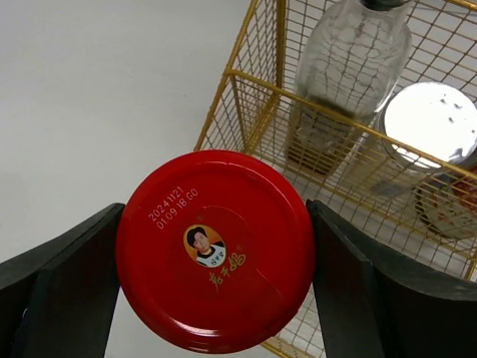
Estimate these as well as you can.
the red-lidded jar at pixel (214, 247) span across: 6.1 centimetres
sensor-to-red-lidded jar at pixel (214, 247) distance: 12.2 centimetres
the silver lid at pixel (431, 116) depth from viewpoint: 24.3 centimetres
